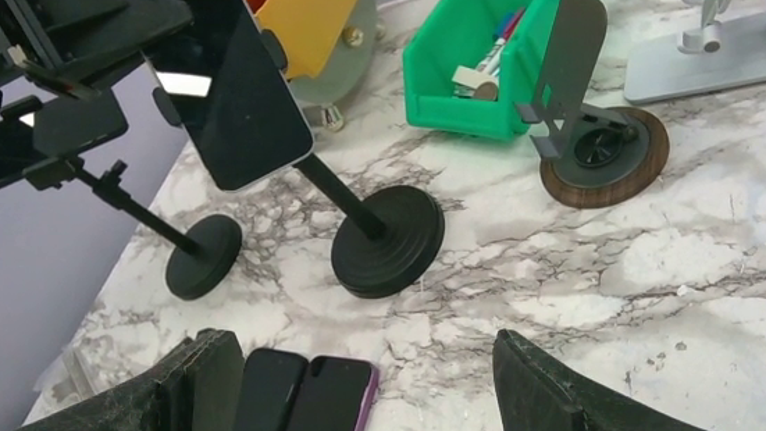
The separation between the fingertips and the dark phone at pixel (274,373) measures 344 millimeters.
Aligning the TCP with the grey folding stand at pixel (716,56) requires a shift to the right.
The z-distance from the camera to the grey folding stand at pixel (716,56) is 400 millimeters.
